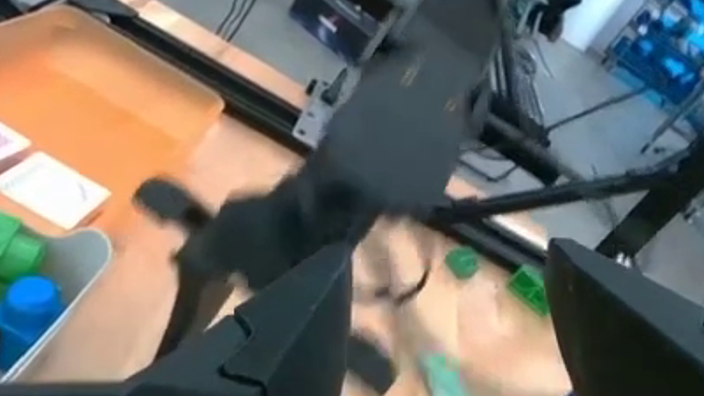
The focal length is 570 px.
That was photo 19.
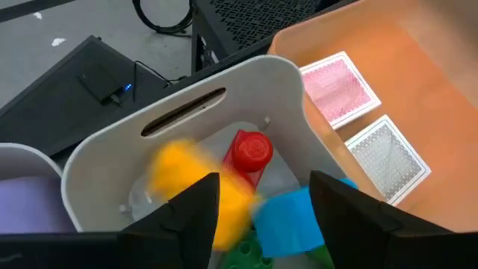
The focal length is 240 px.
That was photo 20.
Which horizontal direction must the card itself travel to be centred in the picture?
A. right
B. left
B
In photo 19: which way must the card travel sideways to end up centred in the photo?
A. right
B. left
A
